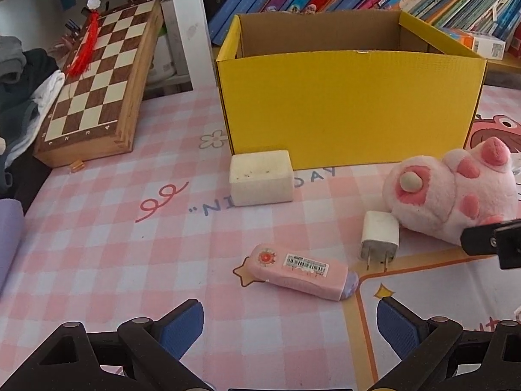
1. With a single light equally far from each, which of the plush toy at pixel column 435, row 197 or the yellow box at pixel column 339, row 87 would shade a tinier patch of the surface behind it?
the plush toy
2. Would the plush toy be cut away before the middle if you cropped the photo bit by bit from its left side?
no
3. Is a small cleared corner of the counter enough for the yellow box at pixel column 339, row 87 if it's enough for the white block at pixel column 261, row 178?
no
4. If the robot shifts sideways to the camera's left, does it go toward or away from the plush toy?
away from
